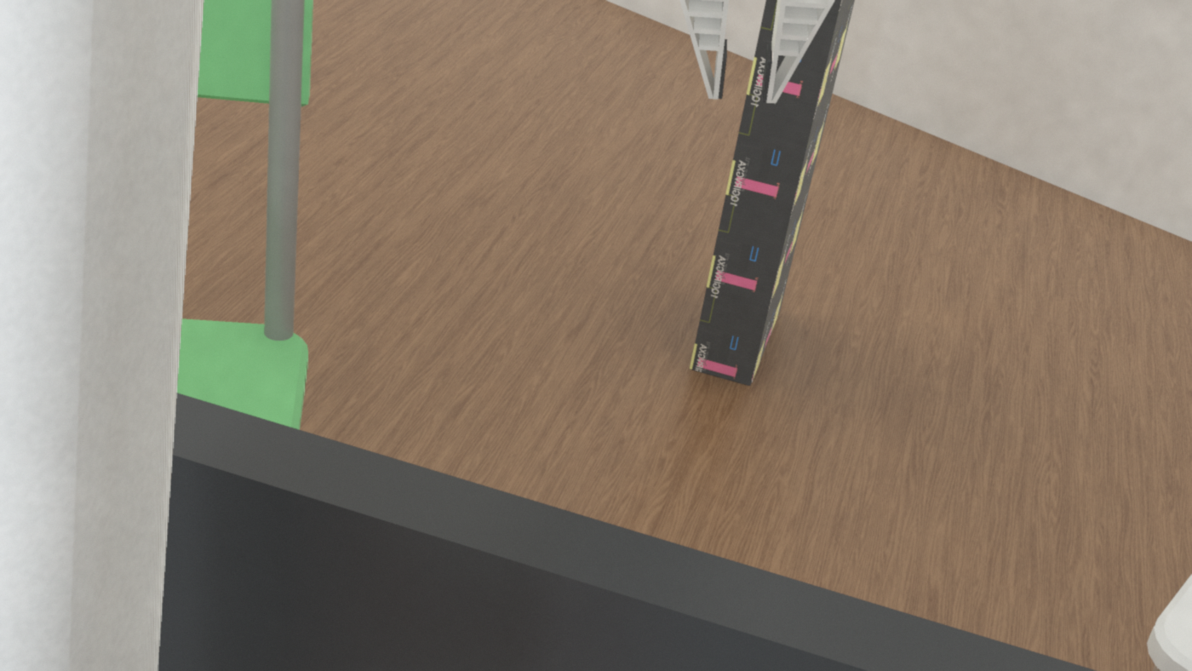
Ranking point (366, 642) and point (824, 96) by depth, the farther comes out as point (824, 96).
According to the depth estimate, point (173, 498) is 12 inches from the camera.
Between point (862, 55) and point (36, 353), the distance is 132 inches.
